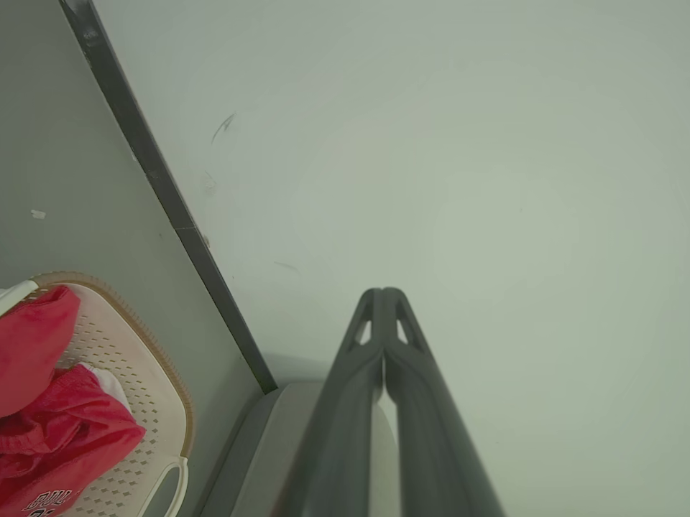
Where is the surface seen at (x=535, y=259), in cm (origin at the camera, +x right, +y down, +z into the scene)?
(30.7, 0.2, 54.3)

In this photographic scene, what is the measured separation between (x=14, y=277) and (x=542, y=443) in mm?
1043

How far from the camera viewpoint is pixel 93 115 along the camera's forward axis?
48.6cm

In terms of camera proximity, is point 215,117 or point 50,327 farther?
point 215,117

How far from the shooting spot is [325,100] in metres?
0.48

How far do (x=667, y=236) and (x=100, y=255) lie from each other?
79.5cm

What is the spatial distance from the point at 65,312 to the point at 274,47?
14.97 inches

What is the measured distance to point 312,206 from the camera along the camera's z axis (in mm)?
591

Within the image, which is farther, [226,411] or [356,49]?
[226,411]

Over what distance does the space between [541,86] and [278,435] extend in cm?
70.9

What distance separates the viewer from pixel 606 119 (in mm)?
400

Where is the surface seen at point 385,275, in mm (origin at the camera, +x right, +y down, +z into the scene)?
(73, 31, 639)

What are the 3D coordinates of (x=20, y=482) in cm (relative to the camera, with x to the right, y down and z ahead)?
(-29.4, 20.3, 33.8)

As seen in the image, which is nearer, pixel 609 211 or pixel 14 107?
pixel 14 107

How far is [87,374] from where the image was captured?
408 millimetres

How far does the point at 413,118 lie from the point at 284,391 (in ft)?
1.96

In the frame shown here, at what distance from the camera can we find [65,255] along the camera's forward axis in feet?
1.50

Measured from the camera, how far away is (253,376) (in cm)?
84.4

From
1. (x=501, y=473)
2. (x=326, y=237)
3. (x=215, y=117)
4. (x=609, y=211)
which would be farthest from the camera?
(x=501, y=473)

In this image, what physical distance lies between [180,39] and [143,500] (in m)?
0.57

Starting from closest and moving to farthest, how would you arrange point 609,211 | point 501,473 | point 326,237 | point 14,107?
point 14,107
point 609,211
point 326,237
point 501,473

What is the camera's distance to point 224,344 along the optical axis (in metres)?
0.76

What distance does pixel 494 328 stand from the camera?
2.136 feet
